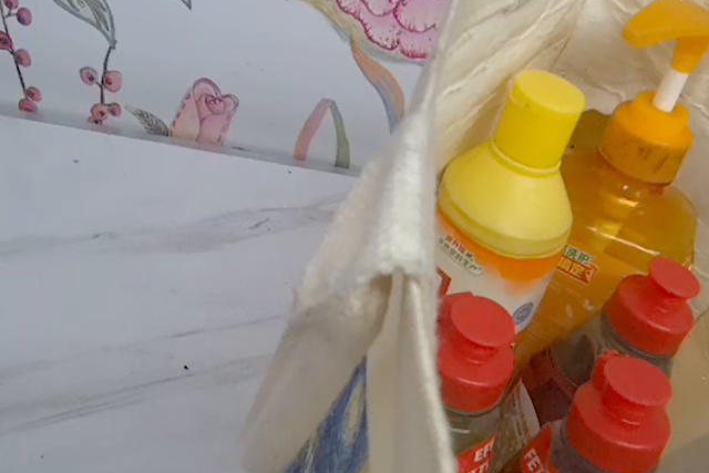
Q: What's the as-the-crow-flies distance from the yellow-capped bottle seen at (x=632, y=218) to the red cap seen at (x=616, y=417)?
1. 3.5 cm
2. 6.7 cm
3. 1.9 cm
4. 12.7 cm
A: 4
Q: Please work out how wide the red cap seen at (x=616, y=417) is.
1. 4.7 cm
2. 2.9 cm
A: 2
Q: Which has the lower depth value, the red cap seen at (x=616, y=417) or the yellow-capped bottle seen at (x=632, y=218)?
1. the yellow-capped bottle
2. the red cap
A: 2
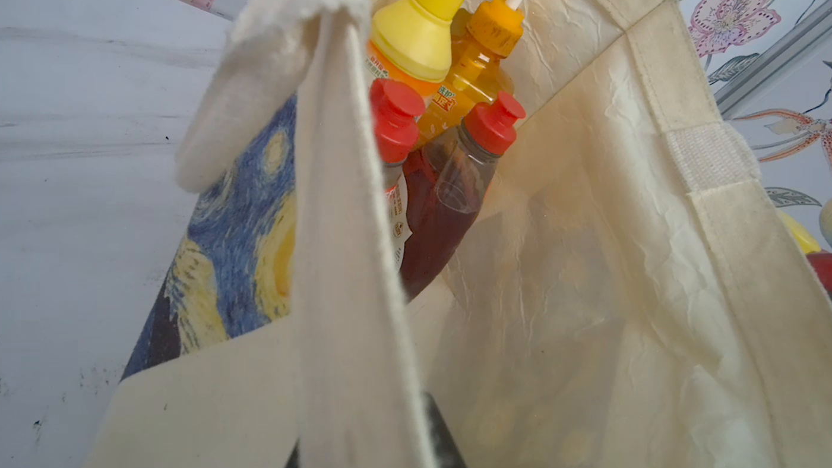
Q: What's the as-the-crow-flies distance from the dark-red bottle seen at (x=451, y=167) to the red cap seen at (x=490, y=120)?
1. 3.3 cm
2. 1.6 cm
3. 0.7 cm
A: 1
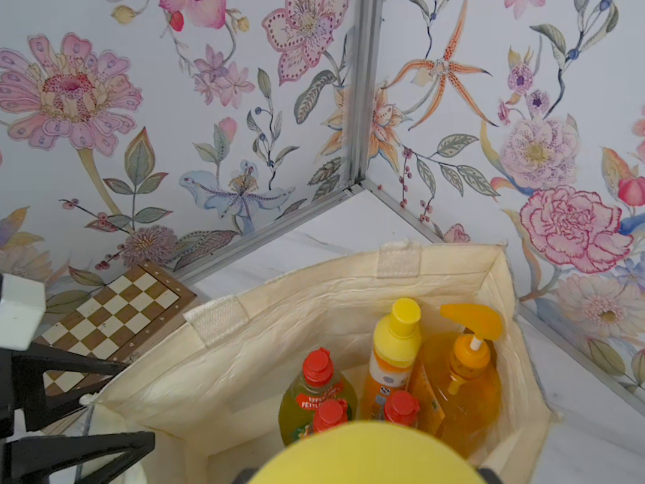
Q: What's the as-the-crow-flies distance from the yellow cap seen at (x=398, y=329) to the red cap seen at (x=402, y=407)?
1. 6.6 cm
2. 13.0 cm
A: 1
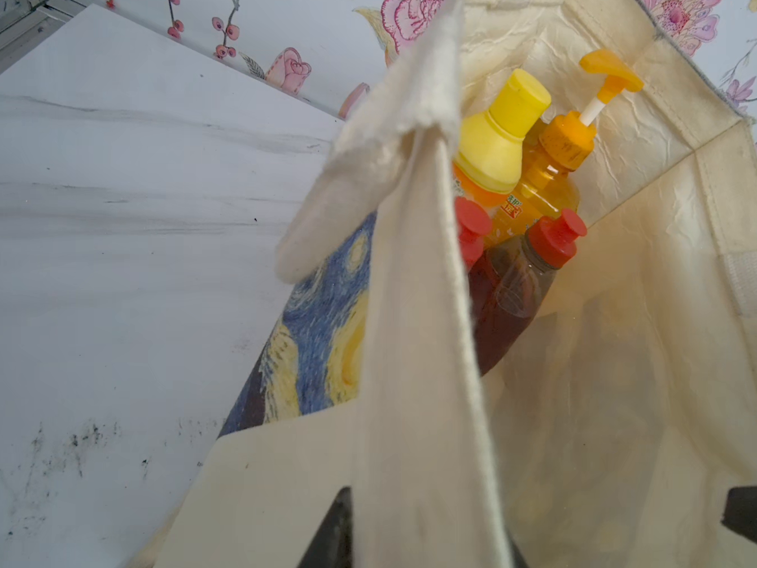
Q: What's the as-the-crow-flies distance from the dark-red bottle seen at (x=511, y=276) to the red cap seen at (x=552, y=234)?
1. 3.4 cm
2. 7.4 cm
A: 1
